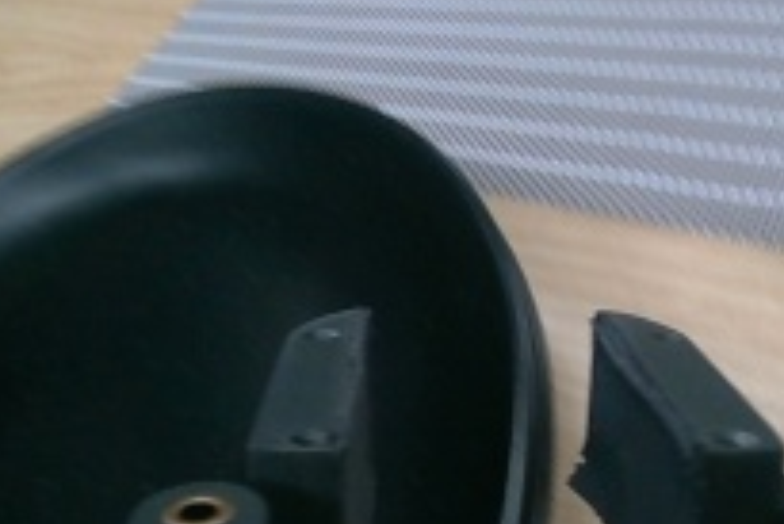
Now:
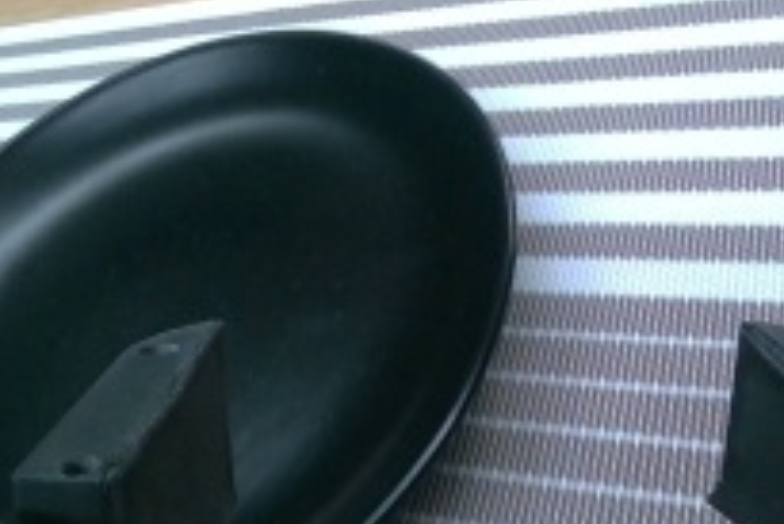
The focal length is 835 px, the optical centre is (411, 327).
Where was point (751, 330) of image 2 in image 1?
on the gripper
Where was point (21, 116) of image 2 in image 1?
out of view
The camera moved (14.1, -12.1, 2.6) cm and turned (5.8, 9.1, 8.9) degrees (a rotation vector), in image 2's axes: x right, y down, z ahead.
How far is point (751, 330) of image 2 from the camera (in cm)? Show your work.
Same point in image 1: it moves with the camera, so can't triangulate
Depth ≈ 9.7 cm
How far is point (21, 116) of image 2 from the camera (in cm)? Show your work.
Same point in image 1: out of view, so can't triangulate
Depth ≈ 35.1 cm
